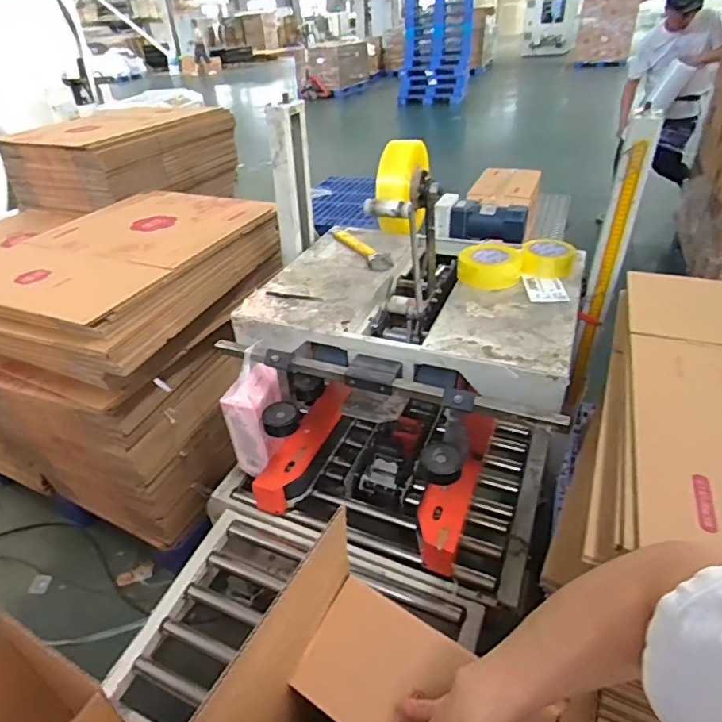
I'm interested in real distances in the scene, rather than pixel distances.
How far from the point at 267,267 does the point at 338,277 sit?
0.33 metres

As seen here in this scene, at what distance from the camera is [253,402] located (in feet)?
3.39

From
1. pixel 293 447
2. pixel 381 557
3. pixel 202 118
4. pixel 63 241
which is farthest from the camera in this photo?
pixel 202 118

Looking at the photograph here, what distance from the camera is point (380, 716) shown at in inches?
21.10

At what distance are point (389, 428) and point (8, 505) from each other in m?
1.41

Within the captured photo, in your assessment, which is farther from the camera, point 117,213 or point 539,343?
point 117,213

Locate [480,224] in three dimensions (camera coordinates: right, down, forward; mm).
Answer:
(300, -343, 1286)

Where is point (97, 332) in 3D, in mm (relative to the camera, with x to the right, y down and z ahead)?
(-510, -55, 969)

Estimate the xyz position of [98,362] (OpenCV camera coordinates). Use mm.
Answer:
(-523, 4, 1002)

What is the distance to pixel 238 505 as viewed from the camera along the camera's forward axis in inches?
45.01

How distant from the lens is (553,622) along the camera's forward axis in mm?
410

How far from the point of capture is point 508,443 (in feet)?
4.31

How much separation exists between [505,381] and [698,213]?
2.04m

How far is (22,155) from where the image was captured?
5.511ft

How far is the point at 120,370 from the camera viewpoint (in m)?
1.02

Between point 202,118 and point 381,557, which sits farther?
point 202,118

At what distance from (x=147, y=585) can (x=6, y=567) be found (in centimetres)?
46.6

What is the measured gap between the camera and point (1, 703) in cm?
68.0

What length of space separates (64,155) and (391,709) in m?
1.72

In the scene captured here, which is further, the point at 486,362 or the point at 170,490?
the point at 170,490

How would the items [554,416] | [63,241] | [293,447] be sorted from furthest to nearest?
[63,241]
[293,447]
[554,416]

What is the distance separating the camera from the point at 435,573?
101.0 cm

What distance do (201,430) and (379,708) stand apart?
105.5cm
